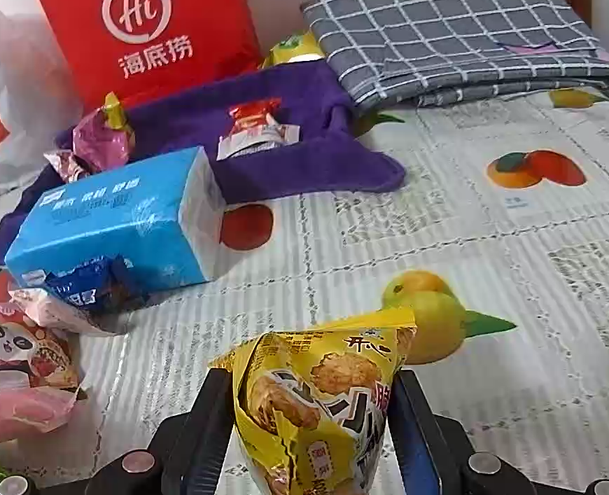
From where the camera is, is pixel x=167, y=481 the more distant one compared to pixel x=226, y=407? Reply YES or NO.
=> NO.
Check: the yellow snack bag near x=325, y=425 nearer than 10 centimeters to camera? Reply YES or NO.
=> YES.
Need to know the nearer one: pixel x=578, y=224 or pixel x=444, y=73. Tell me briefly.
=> Going with pixel x=578, y=224.
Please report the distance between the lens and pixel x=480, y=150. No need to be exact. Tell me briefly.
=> Around 33 centimeters.
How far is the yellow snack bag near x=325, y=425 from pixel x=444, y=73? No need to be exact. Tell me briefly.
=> roughly 38 centimeters
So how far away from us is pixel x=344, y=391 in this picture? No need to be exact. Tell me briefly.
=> Approximately 9 centimeters.
